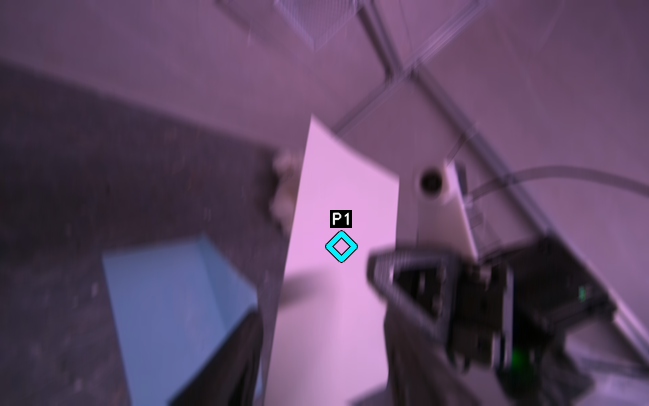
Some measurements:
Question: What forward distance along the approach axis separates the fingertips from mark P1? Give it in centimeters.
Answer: 4.2

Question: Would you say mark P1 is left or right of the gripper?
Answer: right

